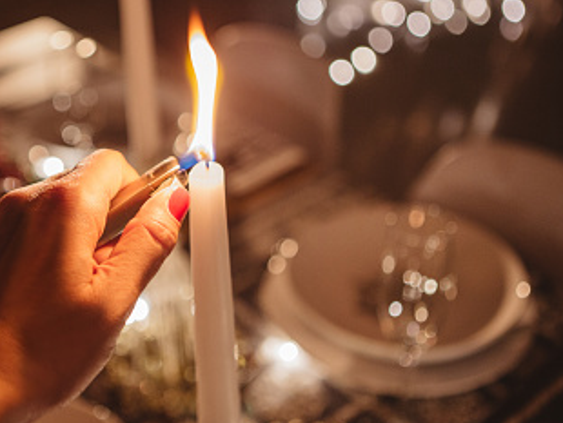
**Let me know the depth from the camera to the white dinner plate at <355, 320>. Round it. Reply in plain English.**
Approximately 1.3 metres.

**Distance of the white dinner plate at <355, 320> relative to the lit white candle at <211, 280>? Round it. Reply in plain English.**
My estimate is 0.5 metres.

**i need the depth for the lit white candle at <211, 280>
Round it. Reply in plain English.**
Maybe 0.9 metres.

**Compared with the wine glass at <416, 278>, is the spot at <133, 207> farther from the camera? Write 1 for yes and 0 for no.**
0

